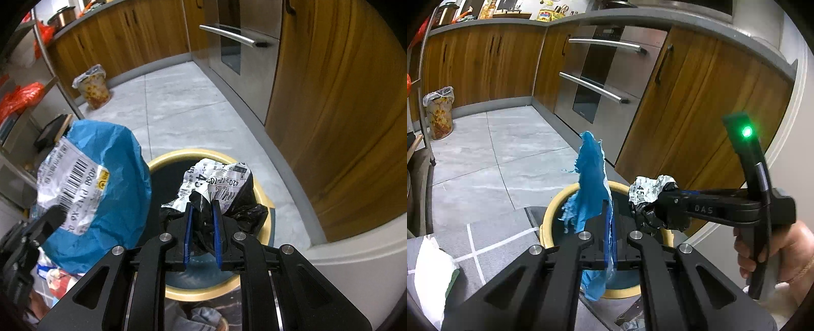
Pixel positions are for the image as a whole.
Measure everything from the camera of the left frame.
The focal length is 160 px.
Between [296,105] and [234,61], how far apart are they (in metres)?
0.37

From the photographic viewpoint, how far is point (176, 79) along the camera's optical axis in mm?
1001

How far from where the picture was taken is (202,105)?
0.79m

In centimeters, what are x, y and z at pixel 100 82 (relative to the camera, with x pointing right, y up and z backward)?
(-76.0, 63.0, -83.9)

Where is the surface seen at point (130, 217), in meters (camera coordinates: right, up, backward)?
(-0.084, -0.056, -0.157)

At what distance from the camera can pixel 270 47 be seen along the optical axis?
298 millimetres

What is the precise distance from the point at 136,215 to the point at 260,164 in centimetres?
50.5

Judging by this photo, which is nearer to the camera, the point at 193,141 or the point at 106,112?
the point at 193,141

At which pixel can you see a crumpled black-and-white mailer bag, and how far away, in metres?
(219, 189), 0.114 metres

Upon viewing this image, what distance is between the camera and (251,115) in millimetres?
600

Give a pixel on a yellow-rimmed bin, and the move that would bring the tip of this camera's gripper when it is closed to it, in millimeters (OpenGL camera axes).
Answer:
(265, 198), offset (94, -12, -100)

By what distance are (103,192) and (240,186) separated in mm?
125

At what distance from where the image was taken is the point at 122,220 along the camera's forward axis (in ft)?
0.48

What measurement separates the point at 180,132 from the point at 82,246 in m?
0.64

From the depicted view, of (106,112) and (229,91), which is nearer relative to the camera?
(229,91)

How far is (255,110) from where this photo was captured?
54.0 cm

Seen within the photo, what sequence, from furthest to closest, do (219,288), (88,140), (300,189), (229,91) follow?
(229,91), (300,189), (219,288), (88,140)

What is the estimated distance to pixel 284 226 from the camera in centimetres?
44.0

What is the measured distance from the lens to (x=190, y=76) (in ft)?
3.32
